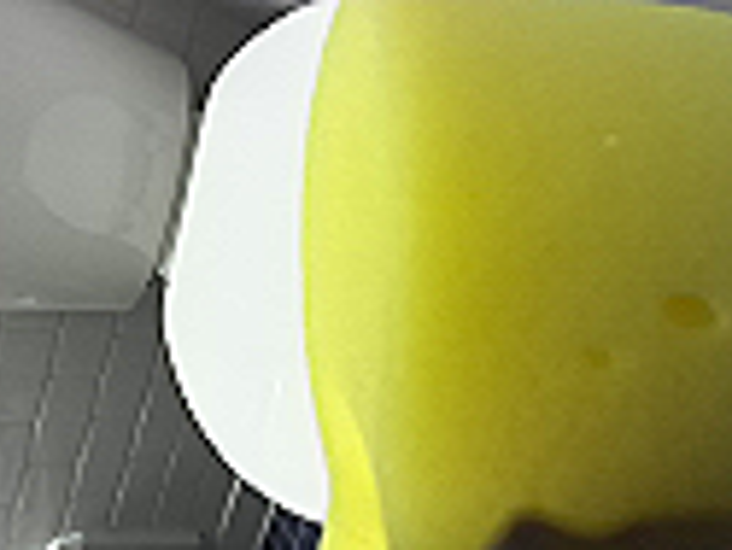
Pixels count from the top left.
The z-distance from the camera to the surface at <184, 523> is 1057 millimeters.
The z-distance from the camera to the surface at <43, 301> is 607 millimeters.
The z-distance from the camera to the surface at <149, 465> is 960 millimeters.
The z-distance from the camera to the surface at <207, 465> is 1037 millimeters.
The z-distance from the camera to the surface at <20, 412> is 794 millimeters.
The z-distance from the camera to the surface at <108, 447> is 901 millimeters.
